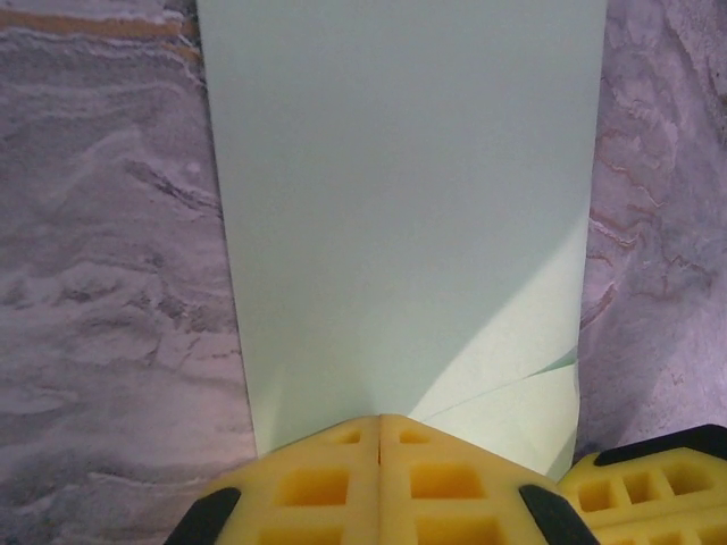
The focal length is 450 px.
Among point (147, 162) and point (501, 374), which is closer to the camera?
point (147, 162)

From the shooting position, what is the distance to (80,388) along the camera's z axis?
6.1 centimetres

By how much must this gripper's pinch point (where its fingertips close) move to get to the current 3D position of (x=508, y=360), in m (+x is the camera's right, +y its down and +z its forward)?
(0.036, -0.011, 0.027)

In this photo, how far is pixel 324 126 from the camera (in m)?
0.08

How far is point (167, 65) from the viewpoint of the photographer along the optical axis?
0.06 m

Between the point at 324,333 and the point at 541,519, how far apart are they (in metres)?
0.05

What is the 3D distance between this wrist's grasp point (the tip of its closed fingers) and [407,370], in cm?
1.6

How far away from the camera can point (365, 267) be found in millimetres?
88

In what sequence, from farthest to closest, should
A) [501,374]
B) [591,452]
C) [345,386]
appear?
1. [591,452]
2. [501,374]
3. [345,386]

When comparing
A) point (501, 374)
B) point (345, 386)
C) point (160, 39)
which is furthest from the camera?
point (501, 374)

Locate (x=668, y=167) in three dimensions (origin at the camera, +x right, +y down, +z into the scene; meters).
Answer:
(0.112, -0.040, 0.165)

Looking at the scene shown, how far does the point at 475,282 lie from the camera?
4.24 inches

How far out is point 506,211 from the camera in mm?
111

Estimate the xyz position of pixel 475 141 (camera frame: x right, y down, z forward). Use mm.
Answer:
(24, -30, 102)

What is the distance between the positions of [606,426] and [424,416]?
9.6 cm

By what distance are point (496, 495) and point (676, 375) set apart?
18.2 centimetres

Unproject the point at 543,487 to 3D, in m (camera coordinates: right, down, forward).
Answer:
(0.025, 0.030, 0.063)

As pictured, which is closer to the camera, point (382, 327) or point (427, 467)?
point (427, 467)

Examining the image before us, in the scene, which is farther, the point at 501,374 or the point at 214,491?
the point at 501,374

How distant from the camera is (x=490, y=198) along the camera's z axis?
107mm

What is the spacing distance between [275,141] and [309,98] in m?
0.01

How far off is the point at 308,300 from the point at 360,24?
51mm

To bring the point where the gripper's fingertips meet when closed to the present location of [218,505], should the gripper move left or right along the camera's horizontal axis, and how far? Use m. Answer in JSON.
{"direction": "left", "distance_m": 0.022}

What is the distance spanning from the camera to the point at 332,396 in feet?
0.29

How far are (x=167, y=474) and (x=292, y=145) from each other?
2.25 inches

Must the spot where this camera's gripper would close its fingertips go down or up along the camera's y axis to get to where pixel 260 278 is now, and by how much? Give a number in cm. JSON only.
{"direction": "up", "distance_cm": 3.4}

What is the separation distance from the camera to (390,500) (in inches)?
2.38
